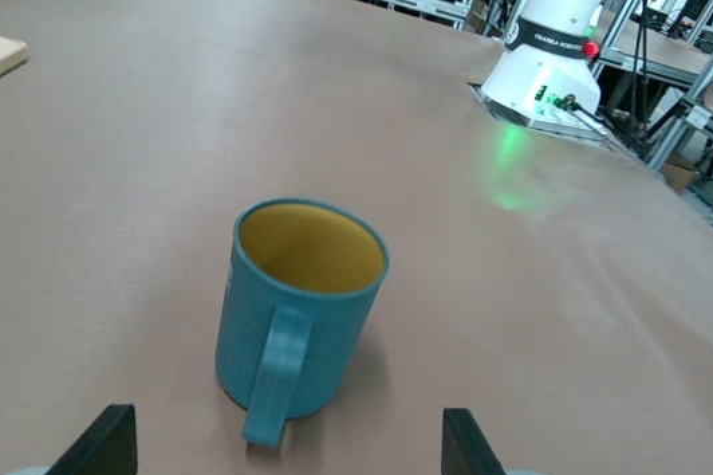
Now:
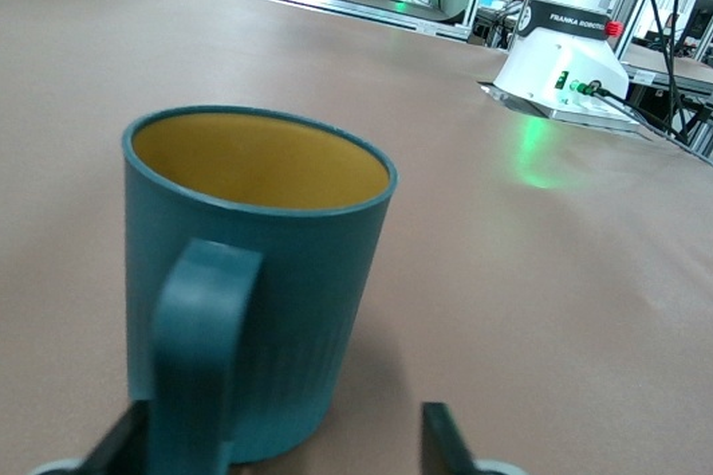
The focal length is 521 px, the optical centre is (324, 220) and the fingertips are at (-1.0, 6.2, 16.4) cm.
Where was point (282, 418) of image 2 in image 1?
[312, 394]
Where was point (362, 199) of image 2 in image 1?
[368, 281]
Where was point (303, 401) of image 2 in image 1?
[324, 386]
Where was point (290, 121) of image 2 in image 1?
[326, 209]
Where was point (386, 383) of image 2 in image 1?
[374, 370]
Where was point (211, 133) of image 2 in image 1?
[275, 216]
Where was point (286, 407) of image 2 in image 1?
[314, 389]
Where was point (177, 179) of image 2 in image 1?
[264, 264]
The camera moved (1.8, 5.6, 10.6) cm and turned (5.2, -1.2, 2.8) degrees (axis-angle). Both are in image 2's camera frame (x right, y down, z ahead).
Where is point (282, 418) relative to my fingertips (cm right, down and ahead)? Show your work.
Match in image 1: (312, 394)
Lens distortion: small
Corrected for the turn = (312, 394) rotated by (-5.2, 1.2, -2.8) degrees = (333, 448)
Disparity in x = 333 - 282 = 51 px
Pixels from centre = 333 - 324 = 9 px
Depth = (focal length * move right - pixels from centre * move ahead) / disparity = (521 * 1.8 - 9 * 10.6) / 51 = (937.8 - 95.4) / 51 = 842.4 / 51 = 16.5 cm
Right of the camera = (x - centre x) * depth / focal length = (282 - 324) * 16.5 / 521 = -1.3 cm
Down from the camera = (y - centre y) * depth / focal length = (418 - 220) * 16.5 / 521 = 6.3 cm
From the fingertips = (right, down, depth) - fingertips = (-1.3, 6.3, 16.5) - (-1.0, 6.2, 16.4) = (-0.3, 0.1, 0.1) cm
Between the fingers? yes
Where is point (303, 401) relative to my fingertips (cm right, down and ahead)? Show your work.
Match in image 1: (324, 386)
Lens distortion: small
Corrected for the turn = (324, 386) rotated by (-5.2, 1.2, -2.8) degrees = (345, 439)
Disparity in x = 345 - 303 = 42 px
Pixels from centre = 345 - 324 = 21 px
Depth = (focal length * move right - pixels from centre * move ahead) / disparity = (521 * 1.8 - 21 * 10.6) / 42 = (937.8 - 222.6) / 42 = 715.2 / 42 = 17.0 cm
Right of the camera = (x - centre x) * depth / focal length = (303 - 324) * 17.0 / 521 = -0.7 cm
Down from the camera = (y - centre y) * depth / focal length = (401 - 220) * 17.0 / 521 = 5.9 cm
From the fingertips = (right, down, depth) - fingertips = (-0.7, 5.9, 17.0) - (-1.0, 6.2, 16.4) = (0.3, -0.3, 0.6) cm
Between the fingers? maybe
